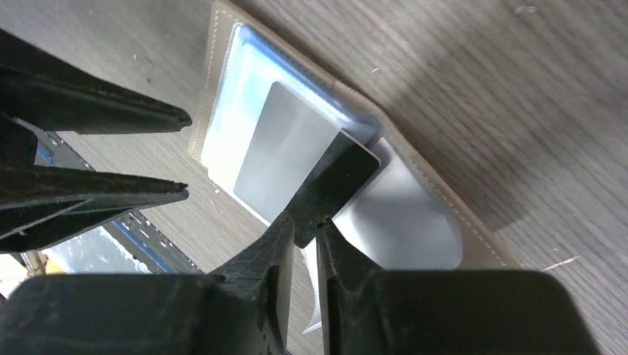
Can you confirm whether the black credit card @ [337, 181] is to the right of the gripper?
Answer:
yep
How should the pockets @ [281, 151] be displaced, using the camera's left/right, up/down and forward/back directions, so that it sits where the black credit card @ [337, 181] is? Report lengths in cm.
Answer:
2.4cm to the right, then 1.3cm down, then 0.8cm back
